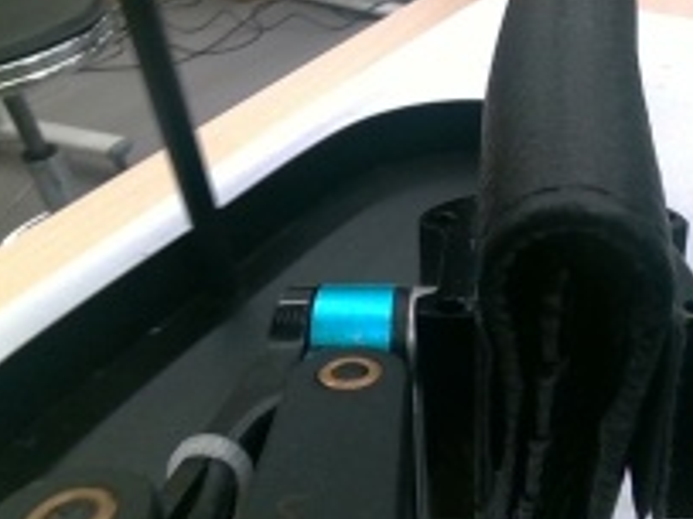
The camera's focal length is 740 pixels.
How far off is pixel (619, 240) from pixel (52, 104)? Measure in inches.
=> 86.3
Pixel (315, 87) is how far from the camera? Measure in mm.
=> 485
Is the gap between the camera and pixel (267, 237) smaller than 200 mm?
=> No
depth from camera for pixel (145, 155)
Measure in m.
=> 1.767
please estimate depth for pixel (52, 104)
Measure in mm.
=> 2081
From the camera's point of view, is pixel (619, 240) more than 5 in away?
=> No
